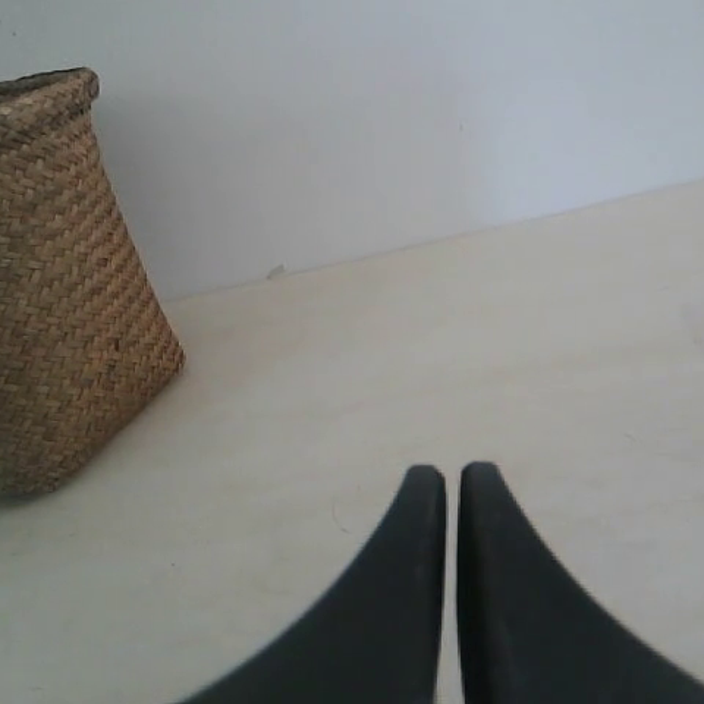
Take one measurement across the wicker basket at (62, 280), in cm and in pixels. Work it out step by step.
Physical size ≈ 27.7 cm
Edge pixels: (86, 69), (86, 464)
Apparent size = 464 - 69 = 395 px
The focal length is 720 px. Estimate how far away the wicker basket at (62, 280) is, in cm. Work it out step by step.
Distance from the camera = focal length × physical size / apparent size = 720 × 27.7 / 395 = 50.5 cm
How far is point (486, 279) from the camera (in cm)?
62.0
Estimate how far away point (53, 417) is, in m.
0.476
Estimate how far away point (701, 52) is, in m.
0.629
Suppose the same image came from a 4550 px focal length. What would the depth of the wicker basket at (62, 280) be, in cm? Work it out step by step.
Distance from the camera = focal length × physical size / apparent size = 4550 × 27.7 / 395 = 319.1 cm
